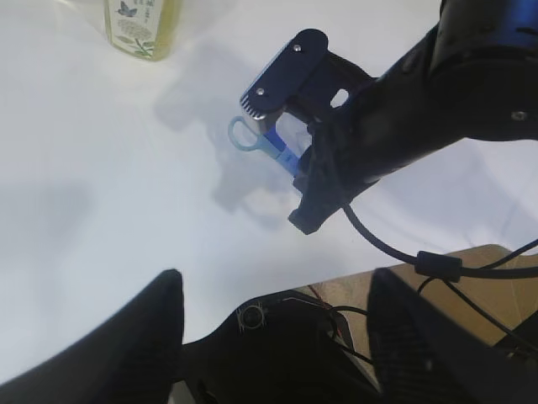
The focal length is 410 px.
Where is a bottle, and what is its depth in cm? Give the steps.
Position in the image: (140, 25)
Edge pixels: (107, 30), (174, 30)
Apparent span = 174 - 107 = 67 px
Real span ~ 6.1 cm
Distance = focal length * real span / apparent span = 410 * 6.1 / 67 = 37.3 cm
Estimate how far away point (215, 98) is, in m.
0.423
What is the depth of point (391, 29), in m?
0.515
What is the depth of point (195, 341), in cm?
37.3
